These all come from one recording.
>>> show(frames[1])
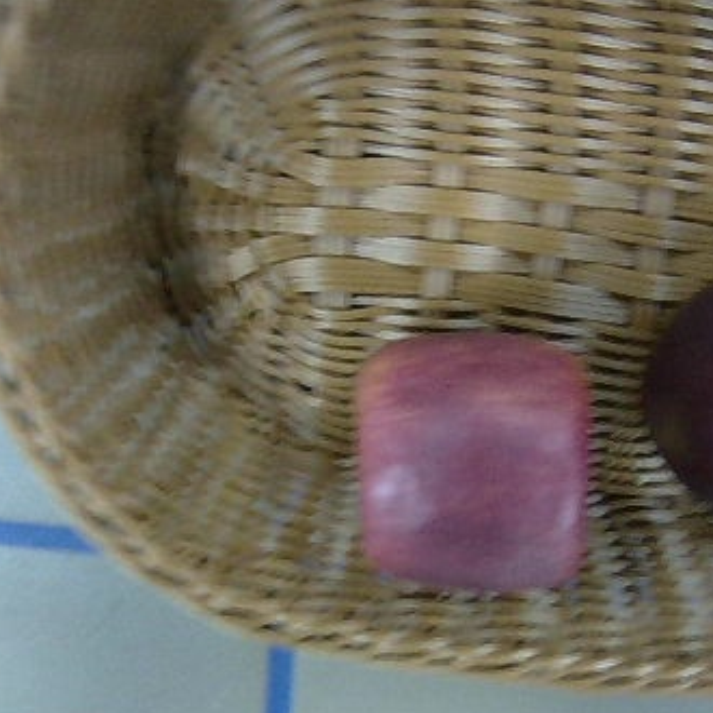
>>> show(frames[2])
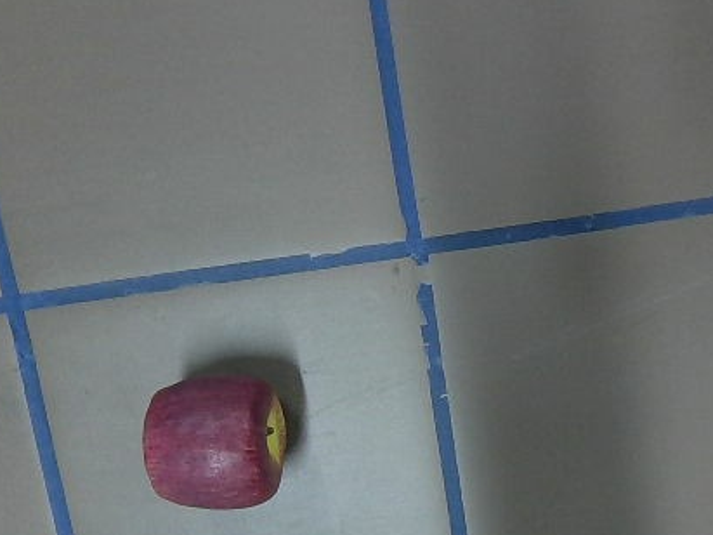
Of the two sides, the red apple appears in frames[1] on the right.
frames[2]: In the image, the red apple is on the left.
